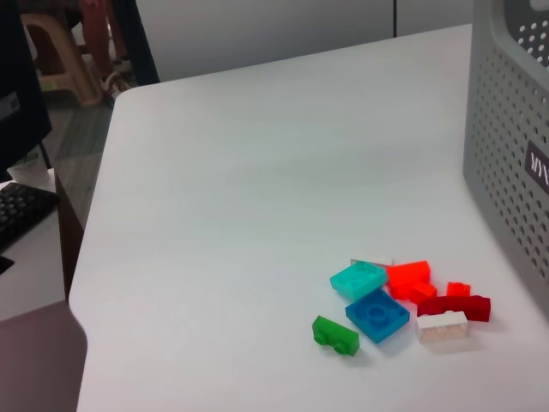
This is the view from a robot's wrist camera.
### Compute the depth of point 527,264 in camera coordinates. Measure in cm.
~35.7 cm

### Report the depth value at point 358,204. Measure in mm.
~472 mm

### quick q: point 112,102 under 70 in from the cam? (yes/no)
no

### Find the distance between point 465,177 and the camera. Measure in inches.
~17.8 in

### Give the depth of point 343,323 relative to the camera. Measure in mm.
~376 mm

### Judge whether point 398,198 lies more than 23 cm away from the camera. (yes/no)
yes

